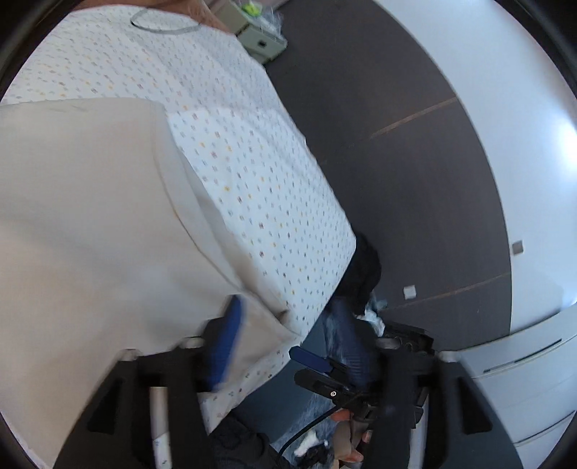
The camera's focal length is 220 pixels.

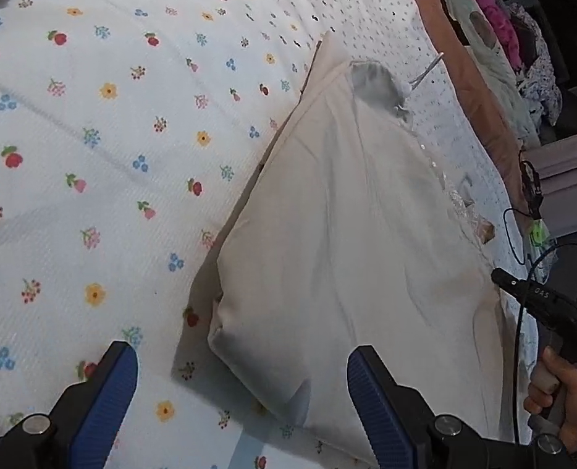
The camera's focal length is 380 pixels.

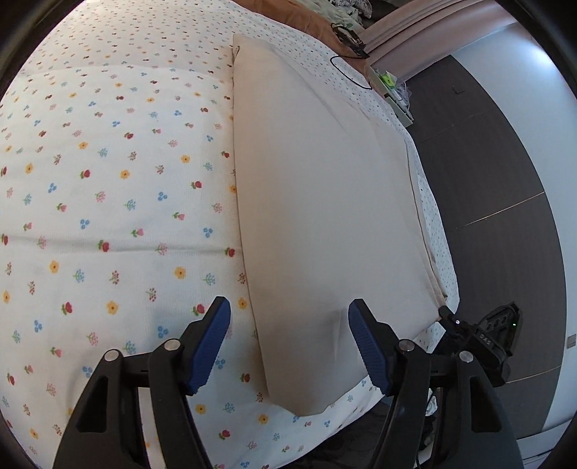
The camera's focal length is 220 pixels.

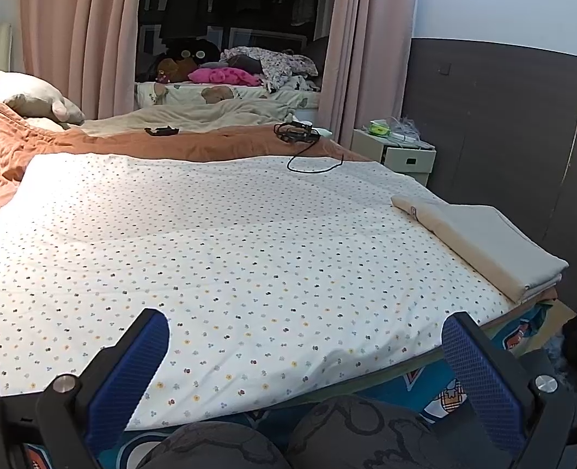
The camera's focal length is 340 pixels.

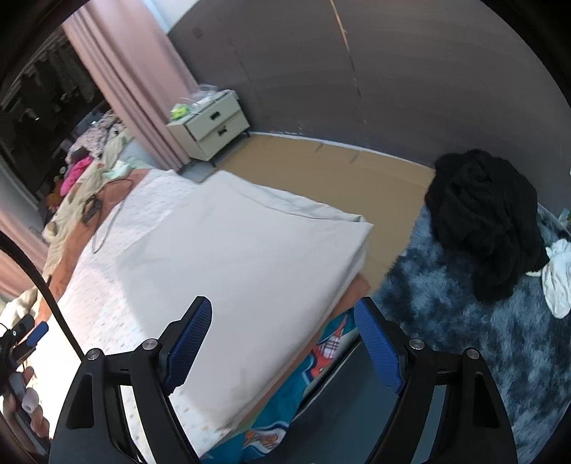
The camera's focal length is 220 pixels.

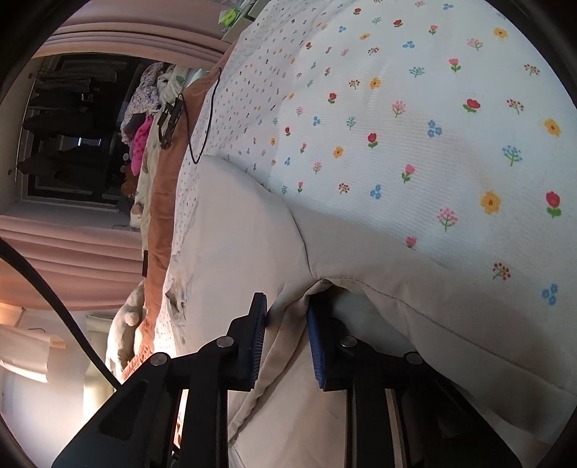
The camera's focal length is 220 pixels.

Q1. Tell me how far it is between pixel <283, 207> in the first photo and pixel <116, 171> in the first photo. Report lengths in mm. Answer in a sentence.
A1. That's roughly 295 mm.

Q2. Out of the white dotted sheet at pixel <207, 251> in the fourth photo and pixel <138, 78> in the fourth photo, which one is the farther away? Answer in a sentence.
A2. That would be pixel <138, 78> in the fourth photo.

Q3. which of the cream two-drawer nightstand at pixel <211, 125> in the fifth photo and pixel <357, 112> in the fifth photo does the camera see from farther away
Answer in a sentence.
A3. The cream two-drawer nightstand at pixel <211, 125> in the fifth photo is the more distant one.

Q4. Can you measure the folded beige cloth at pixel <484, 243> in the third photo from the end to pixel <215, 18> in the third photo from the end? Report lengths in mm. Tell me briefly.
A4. About 2385 mm.

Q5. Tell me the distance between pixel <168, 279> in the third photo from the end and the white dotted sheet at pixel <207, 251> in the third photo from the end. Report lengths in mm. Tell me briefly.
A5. Roughly 102 mm in a straight line.

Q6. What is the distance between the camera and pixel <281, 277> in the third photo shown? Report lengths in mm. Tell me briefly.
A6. Approximately 135 mm.

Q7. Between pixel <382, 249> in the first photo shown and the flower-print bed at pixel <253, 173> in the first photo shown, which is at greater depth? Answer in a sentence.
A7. Pixel <382, 249> in the first photo shown, it's more distant.

